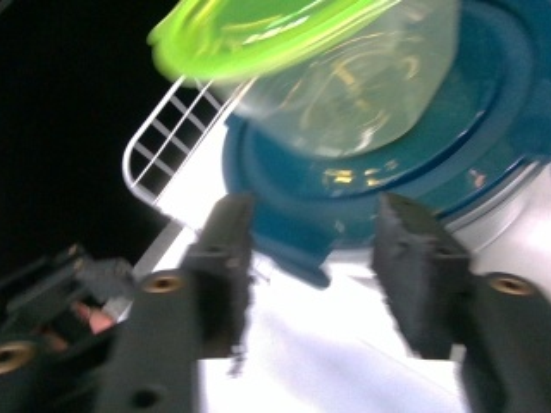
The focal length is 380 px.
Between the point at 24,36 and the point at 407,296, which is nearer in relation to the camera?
the point at 407,296

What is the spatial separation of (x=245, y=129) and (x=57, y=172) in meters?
1.011

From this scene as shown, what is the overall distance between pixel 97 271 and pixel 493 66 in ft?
0.700

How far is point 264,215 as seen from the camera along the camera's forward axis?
0.520 feet

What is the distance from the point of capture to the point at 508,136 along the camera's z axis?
0.405 ft

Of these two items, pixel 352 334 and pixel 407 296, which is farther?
pixel 352 334

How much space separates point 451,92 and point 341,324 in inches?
11.21

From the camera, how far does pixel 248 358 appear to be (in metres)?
0.430

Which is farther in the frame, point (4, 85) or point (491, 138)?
point (4, 85)

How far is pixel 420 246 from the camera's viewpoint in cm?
7.4

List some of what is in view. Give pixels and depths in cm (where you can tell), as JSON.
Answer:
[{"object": "blue clip lid", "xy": [446, 147], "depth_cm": 13.7}, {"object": "wire basket", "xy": [162, 128]}, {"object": "green lid", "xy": [274, 35]}]

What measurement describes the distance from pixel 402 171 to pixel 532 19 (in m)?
0.074

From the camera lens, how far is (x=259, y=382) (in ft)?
1.337

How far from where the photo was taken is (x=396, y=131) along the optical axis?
0.502ft

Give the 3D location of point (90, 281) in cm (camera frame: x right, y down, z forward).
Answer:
(-10.4, 4.2, 21.1)

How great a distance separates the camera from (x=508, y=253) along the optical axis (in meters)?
0.330

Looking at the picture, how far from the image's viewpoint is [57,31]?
0.955m

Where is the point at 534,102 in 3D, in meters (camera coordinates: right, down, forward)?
(0.086, -0.035, 0.123)
